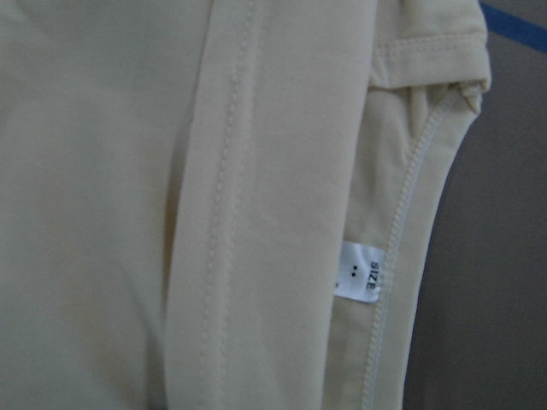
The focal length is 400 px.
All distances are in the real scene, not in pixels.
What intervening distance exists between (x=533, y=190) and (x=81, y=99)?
175 millimetres

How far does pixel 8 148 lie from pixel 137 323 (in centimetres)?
6.8

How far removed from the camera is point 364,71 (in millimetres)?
142

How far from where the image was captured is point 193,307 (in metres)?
0.124

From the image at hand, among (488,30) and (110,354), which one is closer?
(110,354)

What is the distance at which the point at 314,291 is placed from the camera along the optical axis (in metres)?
0.131

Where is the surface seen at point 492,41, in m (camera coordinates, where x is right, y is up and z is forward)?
(0.089, 0.067, 0.161)

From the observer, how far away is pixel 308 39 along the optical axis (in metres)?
0.139

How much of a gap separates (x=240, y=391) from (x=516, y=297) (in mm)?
115

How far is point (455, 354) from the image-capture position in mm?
154

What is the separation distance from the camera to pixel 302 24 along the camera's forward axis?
139mm

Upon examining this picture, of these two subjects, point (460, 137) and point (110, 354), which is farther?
point (460, 137)

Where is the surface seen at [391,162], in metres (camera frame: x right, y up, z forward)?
(0.044, 0.015, 0.147)

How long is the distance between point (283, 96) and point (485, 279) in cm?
10.7

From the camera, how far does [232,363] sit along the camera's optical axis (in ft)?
0.411

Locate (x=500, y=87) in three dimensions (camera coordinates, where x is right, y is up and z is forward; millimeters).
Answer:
(92, 48, 161)

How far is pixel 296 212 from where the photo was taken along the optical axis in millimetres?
133

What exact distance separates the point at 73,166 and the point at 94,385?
0.070 m

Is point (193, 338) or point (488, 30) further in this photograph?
point (488, 30)

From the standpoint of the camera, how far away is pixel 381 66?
0.488 feet

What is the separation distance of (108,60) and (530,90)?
16.4 centimetres
